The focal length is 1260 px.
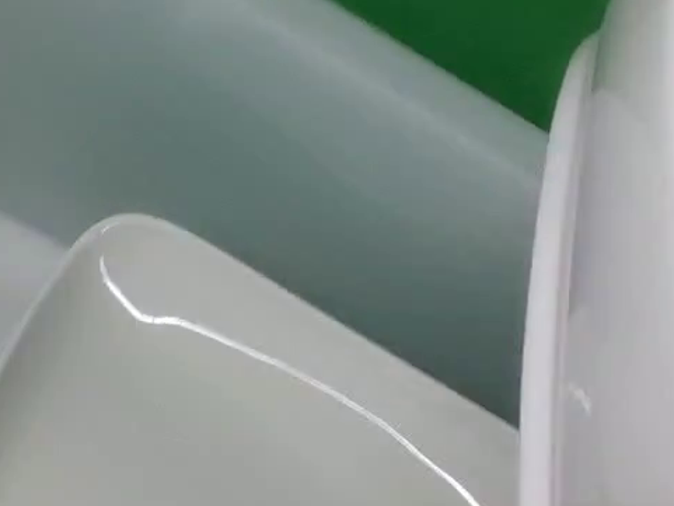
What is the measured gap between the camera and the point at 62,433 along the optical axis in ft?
1.197

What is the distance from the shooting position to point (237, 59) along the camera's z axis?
405 mm

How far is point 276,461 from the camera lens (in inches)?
16.07

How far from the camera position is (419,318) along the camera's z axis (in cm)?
48.7

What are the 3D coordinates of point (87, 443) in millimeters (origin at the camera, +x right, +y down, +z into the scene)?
(-74, 57, 370)

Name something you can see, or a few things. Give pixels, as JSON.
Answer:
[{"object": "large white plate", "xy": [655, 262]}]

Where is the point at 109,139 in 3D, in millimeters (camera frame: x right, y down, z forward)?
(-79, -40, 439)

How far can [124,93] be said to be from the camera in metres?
0.422

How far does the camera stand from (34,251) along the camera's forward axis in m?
0.482

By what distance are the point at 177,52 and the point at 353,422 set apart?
0.450ft

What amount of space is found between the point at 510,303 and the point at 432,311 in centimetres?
2.9

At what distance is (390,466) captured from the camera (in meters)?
0.432

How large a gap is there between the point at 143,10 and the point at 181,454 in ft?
0.460

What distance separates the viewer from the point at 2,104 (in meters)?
0.433
